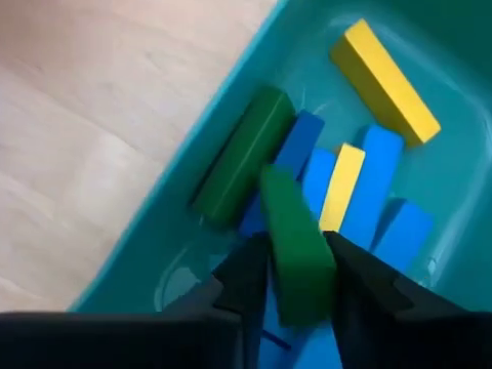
To face the green block at pixel <293, 241> head-on, the hand should translate 0.1 inches to the left and 0.4 inches up.
